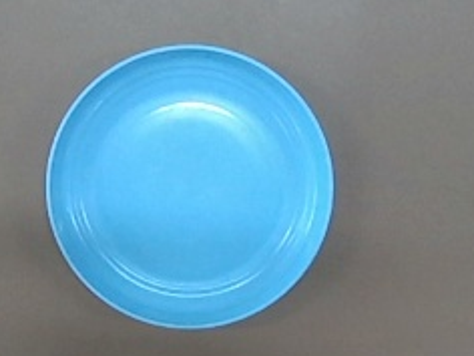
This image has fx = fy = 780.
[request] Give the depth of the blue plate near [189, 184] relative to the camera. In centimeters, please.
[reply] 54.9 centimeters
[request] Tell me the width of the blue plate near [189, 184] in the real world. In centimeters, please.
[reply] 19.8 centimeters
